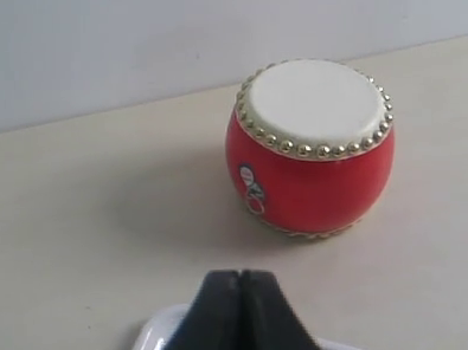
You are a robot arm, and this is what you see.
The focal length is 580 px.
Input: is the red drum over 3 inches wide
Output: yep
Input: Checking: how far is the red drum from my camera right now? Answer in inches.
Output: 16.6
